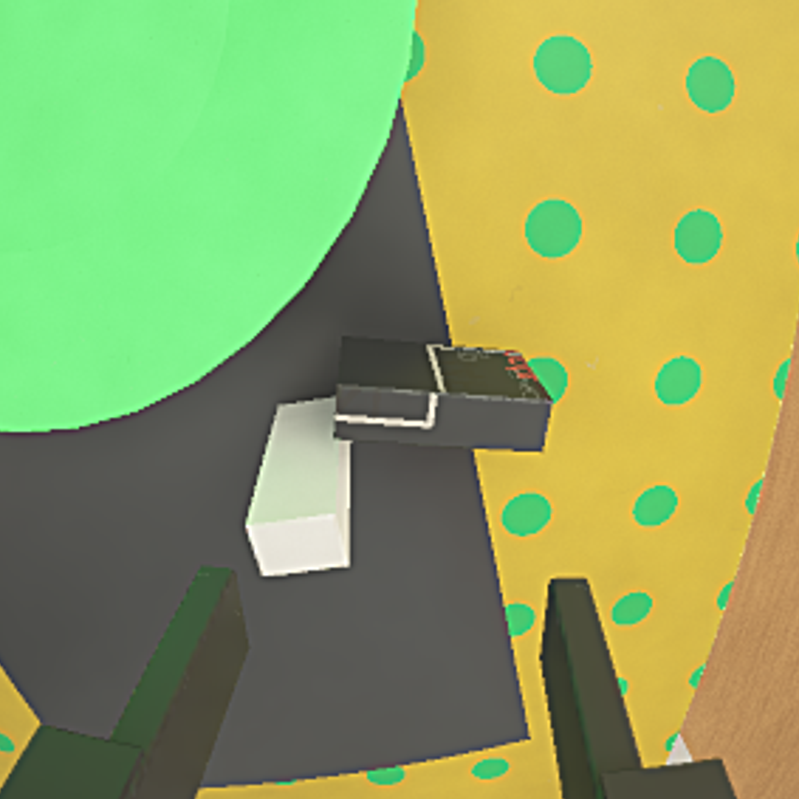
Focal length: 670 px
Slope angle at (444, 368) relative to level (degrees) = 90
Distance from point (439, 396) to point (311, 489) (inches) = 1.6
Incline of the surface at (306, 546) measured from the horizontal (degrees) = 0
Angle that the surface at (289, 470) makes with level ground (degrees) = 90
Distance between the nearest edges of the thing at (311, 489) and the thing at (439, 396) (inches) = 0.2
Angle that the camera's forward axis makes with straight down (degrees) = 23
